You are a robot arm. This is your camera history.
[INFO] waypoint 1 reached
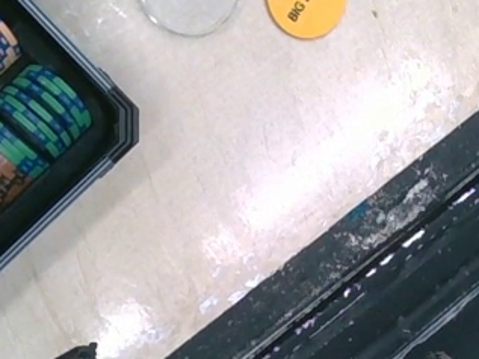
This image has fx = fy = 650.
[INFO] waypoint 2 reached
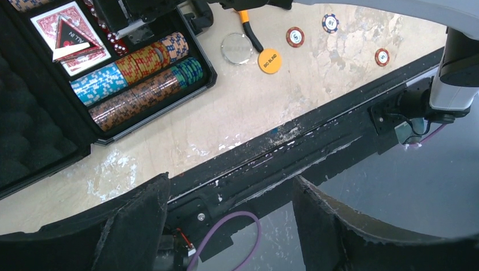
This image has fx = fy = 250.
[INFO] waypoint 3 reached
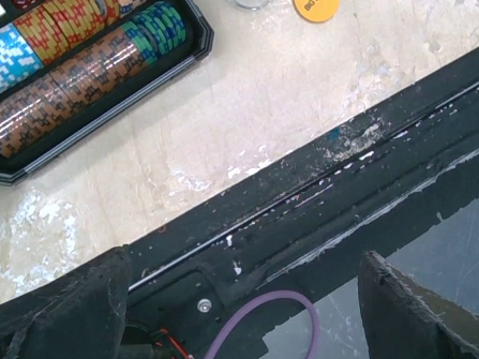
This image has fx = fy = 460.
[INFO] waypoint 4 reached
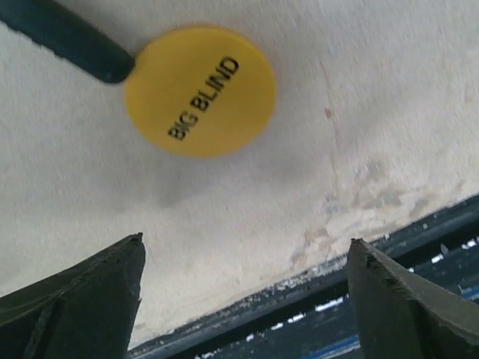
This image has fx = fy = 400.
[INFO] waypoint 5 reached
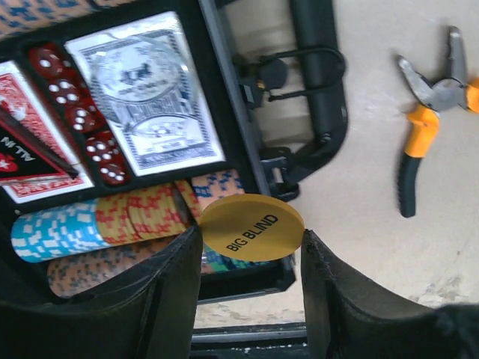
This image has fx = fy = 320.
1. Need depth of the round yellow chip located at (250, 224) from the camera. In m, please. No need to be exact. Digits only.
0.14
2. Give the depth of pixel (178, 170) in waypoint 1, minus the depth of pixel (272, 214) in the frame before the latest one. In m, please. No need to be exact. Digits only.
0.20
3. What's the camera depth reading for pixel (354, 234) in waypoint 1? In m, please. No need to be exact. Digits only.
0.41
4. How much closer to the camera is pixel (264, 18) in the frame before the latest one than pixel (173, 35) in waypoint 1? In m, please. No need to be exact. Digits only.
0.26
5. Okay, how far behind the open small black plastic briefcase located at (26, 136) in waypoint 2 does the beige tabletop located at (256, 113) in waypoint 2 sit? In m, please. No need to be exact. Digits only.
0.19
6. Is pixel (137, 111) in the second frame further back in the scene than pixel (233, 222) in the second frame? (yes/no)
No.
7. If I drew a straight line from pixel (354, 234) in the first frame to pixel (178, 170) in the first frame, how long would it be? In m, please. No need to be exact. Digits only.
0.12
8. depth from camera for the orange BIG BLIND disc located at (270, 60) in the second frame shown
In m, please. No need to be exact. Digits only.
0.48
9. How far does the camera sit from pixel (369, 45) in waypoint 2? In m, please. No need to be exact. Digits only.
0.55
